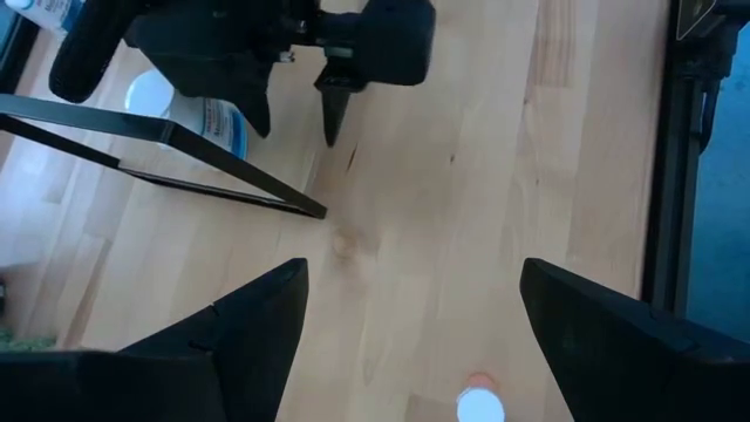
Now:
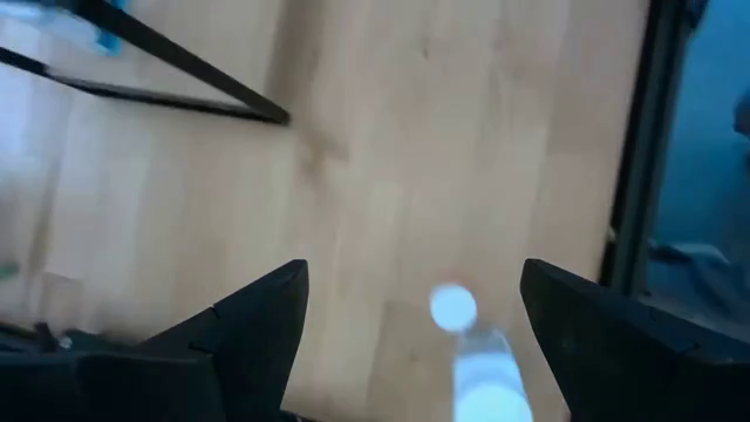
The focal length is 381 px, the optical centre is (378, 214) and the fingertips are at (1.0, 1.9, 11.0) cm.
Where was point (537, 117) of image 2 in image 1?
[558, 222]
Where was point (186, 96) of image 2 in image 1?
[234, 191]
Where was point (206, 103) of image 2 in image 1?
[251, 197]
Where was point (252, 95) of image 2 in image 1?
[295, 195]
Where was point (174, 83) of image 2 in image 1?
[224, 180]
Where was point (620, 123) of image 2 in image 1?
[638, 230]
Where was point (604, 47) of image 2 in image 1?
[618, 161]
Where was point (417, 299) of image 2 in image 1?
[443, 397]
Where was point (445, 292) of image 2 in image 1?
[472, 394]
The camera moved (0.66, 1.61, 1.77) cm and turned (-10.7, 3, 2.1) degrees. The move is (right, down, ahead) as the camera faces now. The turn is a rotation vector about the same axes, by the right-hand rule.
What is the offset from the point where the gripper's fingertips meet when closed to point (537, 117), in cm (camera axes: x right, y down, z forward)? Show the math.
Same point in image 1: (558, 222)
Lens distortion: small
Without the rotation = (558, 222) rotated by (10.7, -3, -2.1) degrees = (535, 145)
Shift in y = 145 - 117 = 28 px
Pixels from centre = 145 - 214 = -69 px
Depth = (focal length × move down - pixels from centre × move ahead) / shift = (381 × 1.61 - (-69) × 1.77) / 28 = (613.41 - (-122.13)) / 28 = 735.54 / 28 = 26.3 cm
Right of the camera = (x - centre x) × depth / focal length = (537 - 378) × 26.3 / 381 = 11.0 cm
Down from the camera = (y - centre y) × depth / focal length = (117 - 214) × 26.3 / 381 = -6.7 cm
Offset = (right, down, depth) - fingertips = (11.0, -6.7, 26.3) - (1.0, 1.9, 11.0) = (10.0, -8.6, 15.3) cm
Would closing now pinch that exact spot? no
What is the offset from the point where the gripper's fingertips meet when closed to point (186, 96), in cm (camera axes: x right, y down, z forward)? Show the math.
Same point in image 1: (234, 191)
Lens distortion: small
Without the rotation = (234, 191) rotated by (10.7, -3, -2.1) degrees = (204, 123)
Shift in y = 123 - 96 = 27 px
Pixels from centre = 123 - 214 = -91 px
Depth = (focal length × move down - pixels from centre × move ahead) / shift = (381 × 1.61 - (-91) × 1.77) / 27 = (613.41 - (-161.07)) / 27 = 774.48 / 27 = 28.7 cm
Right of the camera ≈ -14.6 cm
Down from the camera ≈ -9.0 cm
Offset = (right, down, depth) - fingertips = (-14.6, -9.0, 28.7) - (1.0, 1.9, 11.0) = (-15.6, -10.9, 17.7) cm
Would closing now pinch that exact spot? no
